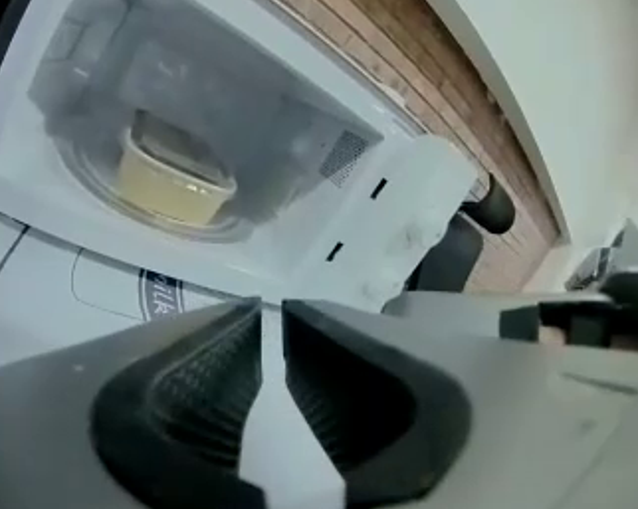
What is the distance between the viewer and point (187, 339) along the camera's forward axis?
0.248ft

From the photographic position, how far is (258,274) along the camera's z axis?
0.298 meters

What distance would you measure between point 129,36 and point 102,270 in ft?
1.070

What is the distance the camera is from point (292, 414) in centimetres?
25.2

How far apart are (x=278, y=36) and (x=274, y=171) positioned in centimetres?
23.0

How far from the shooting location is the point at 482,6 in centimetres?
57.7

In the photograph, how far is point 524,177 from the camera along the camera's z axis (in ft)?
4.667

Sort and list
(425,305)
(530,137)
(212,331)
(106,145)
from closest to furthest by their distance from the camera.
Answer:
(212,331) → (425,305) → (106,145) → (530,137)

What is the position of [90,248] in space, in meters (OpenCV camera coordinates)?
(-0.178, 0.006, 0.200)

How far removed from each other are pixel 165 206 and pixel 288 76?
0.153m

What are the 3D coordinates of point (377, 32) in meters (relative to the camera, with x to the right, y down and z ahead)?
(0.175, -0.548, 0.628)

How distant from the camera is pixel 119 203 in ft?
0.694

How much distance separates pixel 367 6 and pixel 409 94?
0.289m

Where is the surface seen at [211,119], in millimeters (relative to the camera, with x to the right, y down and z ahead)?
(-166, -204, 409)

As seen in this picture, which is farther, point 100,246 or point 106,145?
point 106,145

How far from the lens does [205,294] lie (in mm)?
294

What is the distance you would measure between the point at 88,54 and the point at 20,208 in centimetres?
25.2

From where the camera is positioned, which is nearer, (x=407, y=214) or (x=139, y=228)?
(x=139, y=228)

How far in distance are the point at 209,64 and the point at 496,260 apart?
189.9 cm

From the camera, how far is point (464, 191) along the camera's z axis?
313 millimetres

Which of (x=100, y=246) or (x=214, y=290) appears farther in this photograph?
(x=214, y=290)

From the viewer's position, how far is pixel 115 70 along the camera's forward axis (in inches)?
11.82

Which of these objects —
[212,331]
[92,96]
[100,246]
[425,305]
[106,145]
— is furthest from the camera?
[92,96]
